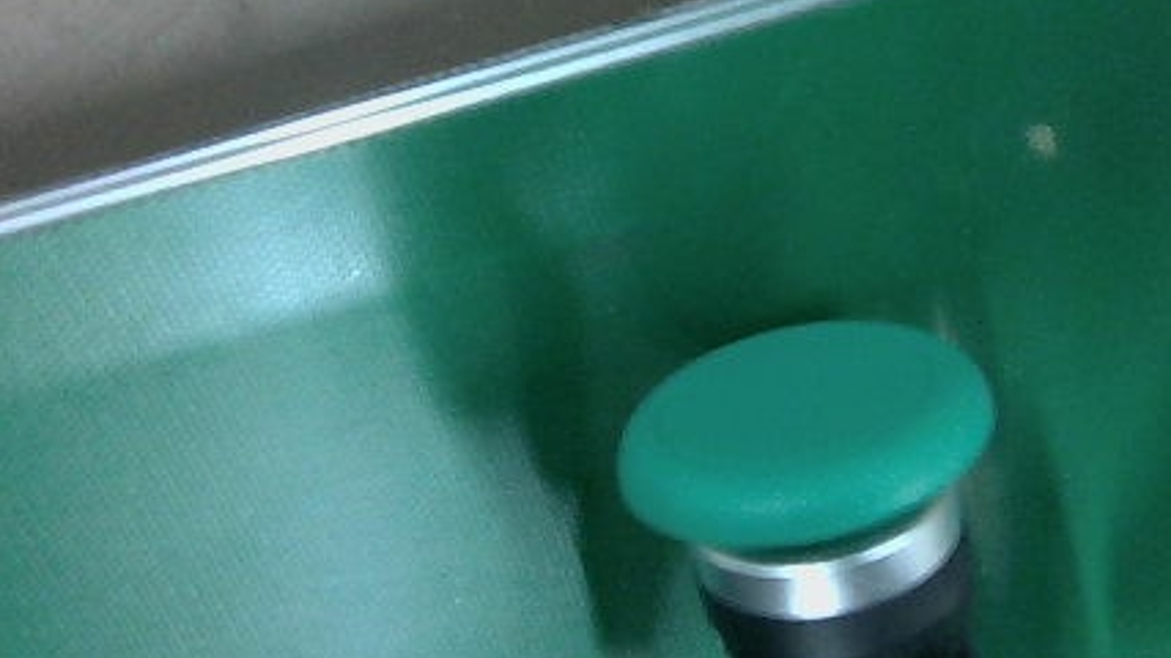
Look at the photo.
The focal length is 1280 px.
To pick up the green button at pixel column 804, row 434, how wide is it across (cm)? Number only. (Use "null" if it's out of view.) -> 2.7
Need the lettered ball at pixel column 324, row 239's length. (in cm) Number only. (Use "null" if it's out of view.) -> null
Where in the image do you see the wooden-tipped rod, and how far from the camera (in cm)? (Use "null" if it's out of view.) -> null
